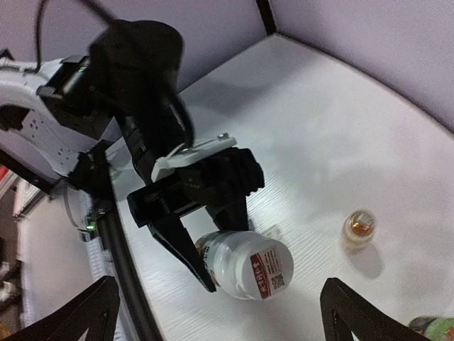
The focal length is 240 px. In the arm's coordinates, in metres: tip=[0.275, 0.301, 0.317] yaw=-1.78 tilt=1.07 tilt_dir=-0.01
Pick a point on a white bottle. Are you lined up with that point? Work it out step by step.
White bottle: pixel (250, 264)
Where the gripper would land, going straight down: (249, 300)
Offset right in the image ≈ 0.003 m
Offset up in the image ≈ 0.021 m
Image right, in the arm's axes = (cos(yaw), sin(yaw)) = (cos(-1.78), sin(-1.78)) = (-0.208, -0.978)
Image up, in the arm's axes = (-sin(yaw), cos(yaw)) = (0.978, -0.208)
Move = offset right × image right + offset up × image up = 0.003 × (-0.208, -0.978) + 0.021 × (0.978, -0.208) = (0.020, -0.007) m
New position = tip + move = (0.275, 0.301) + (0.020, -0.007) = (0.295, 0.294) m
Length of the move = √(0.020² + (-0.007)²) = 0.021 m
Lined up (within 0.02 m)? 0.021 ≥ 0.02, so no
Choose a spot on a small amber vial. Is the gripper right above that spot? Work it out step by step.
Small amber vial: pixel (358, 231)
Where the gripper would land, going straight down: (249, 300)
Offset right in the image ≈ 0.107 m
Offset up in the image ≈ 0.077 m
Image right, in the arm's axes = (cos(yaw), sin(yaw)) = (cos(-1.78), sin(-1.78)) = (-0.208, -0.978)
Image up, in the arm's axes = (-sin(yaw), cos(yaw)) = (0.978, -0.208)
Move = offset right × image right + offset up × image up = 0.107 × (-0.208, -0.978) + 0.077 × (0.978, -0.208) = (0.053, -0.121) m
New position = tip + move = (0.275, 0.301) + (0.053, -0.121) = (0.328, 0.180) m
Length of the move = √(0.053² + (-0.121)²) = 0.132 m
Lined up (within 0.02 m)? 0.132 ≥ 0.02, so no
